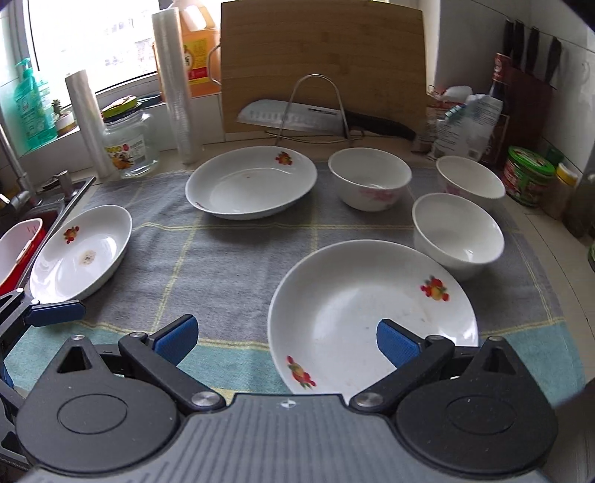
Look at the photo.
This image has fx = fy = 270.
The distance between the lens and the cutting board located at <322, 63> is 15 inches.
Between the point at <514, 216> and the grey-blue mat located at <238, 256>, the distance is 17 inches.
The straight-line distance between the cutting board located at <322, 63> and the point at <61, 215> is 22 inches.
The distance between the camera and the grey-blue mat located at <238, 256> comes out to 12 inches.
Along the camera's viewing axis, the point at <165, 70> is 14 inches out.
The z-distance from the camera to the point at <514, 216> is 13 inches.
